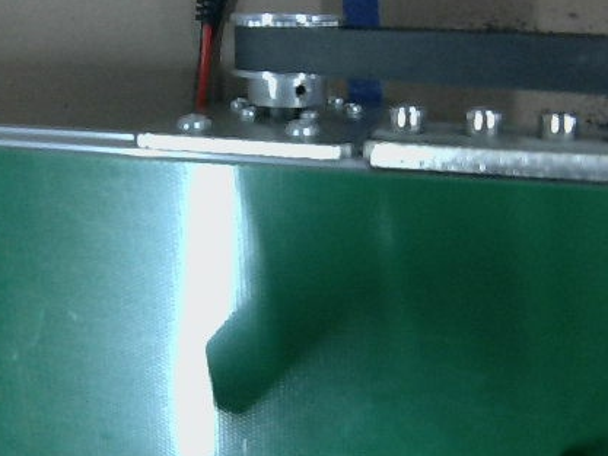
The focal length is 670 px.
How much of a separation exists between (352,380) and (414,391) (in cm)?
1.3

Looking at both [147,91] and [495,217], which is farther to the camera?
[147,91]

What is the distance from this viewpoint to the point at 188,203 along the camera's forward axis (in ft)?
0.465

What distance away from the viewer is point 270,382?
150mm

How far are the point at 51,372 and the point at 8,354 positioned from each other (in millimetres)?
13

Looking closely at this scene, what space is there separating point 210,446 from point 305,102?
0.277 feet

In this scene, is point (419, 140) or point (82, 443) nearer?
point (419, 140)

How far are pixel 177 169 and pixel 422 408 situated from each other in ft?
0.236

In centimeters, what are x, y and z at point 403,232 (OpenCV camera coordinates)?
(1.9, 0.1, 13.2)

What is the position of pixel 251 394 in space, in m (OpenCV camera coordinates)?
(-0.012, 0.037, 0.152)

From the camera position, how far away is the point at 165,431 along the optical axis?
0.526 feet

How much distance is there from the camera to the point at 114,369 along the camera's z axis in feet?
0.523

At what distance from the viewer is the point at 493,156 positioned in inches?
4.75

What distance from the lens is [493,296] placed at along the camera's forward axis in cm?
13.1

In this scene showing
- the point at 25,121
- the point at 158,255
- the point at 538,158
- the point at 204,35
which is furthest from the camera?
the point at 25,121

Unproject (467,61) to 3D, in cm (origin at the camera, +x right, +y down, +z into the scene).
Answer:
(3.2, -3.2, 13.0)

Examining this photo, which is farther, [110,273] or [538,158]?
[110,273]

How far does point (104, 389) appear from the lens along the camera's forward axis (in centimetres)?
16.2

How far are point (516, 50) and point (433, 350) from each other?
0.061 metres

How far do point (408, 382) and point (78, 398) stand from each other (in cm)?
8.1

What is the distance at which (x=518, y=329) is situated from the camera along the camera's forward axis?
5.18 inches

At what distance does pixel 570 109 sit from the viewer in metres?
0.180

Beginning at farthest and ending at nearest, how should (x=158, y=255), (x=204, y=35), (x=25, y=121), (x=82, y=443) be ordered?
(x=25, y=121) > (x=204, y=35) > (x=82, y=443) > (x=158, y=255)
